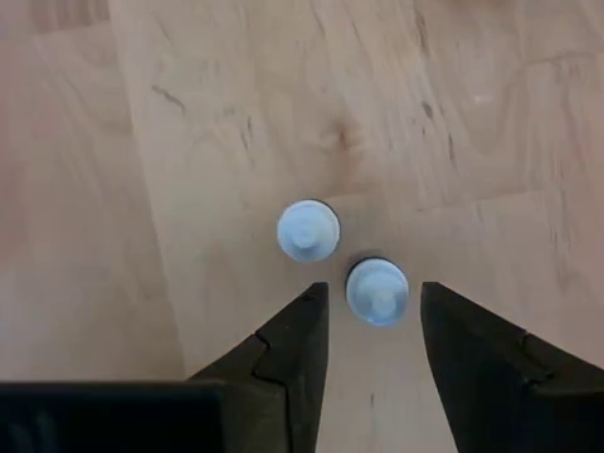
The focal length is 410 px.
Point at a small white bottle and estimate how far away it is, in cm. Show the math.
Position in the image: (375, 282)
Endpoints: (377, 258), (377, 325)
Size in the image = 325 - 258 = 67 px
Real size ≈ 1.9 cm
Depth = focal length * real size / size in the image = 410 * 1.9 / 67 = 11.6 cm
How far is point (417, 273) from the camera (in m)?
0.15
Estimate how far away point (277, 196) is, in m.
0.14
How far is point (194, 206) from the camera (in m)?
0.14
